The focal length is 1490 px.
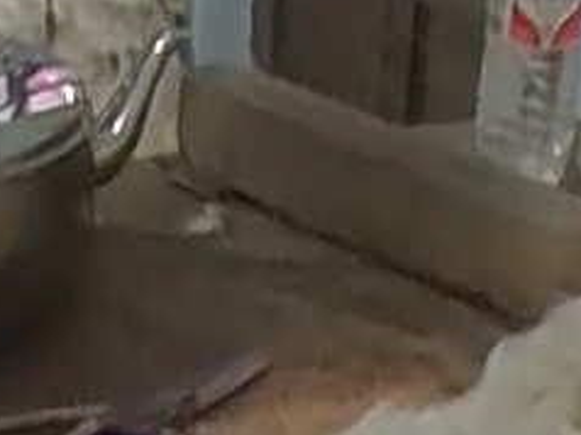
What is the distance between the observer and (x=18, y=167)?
0.780 meters

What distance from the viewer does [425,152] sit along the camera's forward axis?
0.851 meters

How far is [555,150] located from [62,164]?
393 mm

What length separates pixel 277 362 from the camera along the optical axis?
79.9cm

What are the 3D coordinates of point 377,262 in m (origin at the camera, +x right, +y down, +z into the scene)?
(0.052, 0.027, 0.893)

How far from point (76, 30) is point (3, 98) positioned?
177.3cm

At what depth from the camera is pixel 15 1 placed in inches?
99.90

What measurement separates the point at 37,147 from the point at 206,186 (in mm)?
213

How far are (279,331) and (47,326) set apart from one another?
0.409 ft

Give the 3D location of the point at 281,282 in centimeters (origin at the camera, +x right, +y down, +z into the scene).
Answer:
(-0.5, 3.7, 87.2)

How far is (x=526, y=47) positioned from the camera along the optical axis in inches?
40.21

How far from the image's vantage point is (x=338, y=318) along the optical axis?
84.3 cm

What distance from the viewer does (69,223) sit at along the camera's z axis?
0.872 metres

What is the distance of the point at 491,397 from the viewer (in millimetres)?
703

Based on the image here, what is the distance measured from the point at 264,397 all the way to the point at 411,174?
0.165 m

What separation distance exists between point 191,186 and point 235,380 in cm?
23.9

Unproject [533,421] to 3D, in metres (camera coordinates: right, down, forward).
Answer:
(0.117, 0.098, 0.721)

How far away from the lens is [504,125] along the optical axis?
3.348 ft
